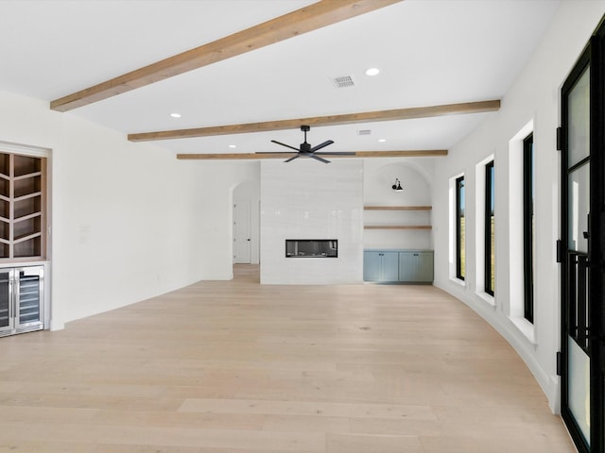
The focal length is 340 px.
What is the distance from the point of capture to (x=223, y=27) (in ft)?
8.02

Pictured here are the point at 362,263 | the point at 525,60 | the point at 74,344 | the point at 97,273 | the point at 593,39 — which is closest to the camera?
the point at 593,39

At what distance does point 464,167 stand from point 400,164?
256 cm

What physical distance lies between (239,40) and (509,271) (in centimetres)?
338

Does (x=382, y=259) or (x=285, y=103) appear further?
(x=382, y=259)

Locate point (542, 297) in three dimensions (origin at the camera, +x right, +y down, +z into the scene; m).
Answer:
(1.83, 0.54, 2.58)

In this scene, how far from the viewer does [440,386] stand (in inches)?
102

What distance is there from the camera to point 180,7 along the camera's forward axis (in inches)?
86.9

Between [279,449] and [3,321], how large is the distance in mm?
3833

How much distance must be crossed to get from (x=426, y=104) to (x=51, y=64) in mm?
3859

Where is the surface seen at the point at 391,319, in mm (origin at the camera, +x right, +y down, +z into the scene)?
(1201, 1252, 4551)

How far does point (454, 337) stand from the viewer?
3777mm

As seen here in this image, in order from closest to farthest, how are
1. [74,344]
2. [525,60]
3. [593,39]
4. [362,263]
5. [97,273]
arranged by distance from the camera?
[593,39] → [525,60] → [74,344] → [97,273] → [362,263]

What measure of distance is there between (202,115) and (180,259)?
11.5 ft

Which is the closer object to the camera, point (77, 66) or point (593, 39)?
point (593, 39)

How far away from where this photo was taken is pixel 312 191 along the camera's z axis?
7.43 m

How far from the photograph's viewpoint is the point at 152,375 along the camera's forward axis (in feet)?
9.18

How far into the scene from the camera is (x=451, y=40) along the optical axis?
2584mm

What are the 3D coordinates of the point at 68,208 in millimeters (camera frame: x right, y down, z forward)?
(-3033, -239, 4387)

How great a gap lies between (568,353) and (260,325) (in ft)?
10.2

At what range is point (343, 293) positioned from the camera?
20.7 ft

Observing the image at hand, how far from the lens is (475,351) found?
10.9 ft

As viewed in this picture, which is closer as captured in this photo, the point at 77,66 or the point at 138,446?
the point at 138,446
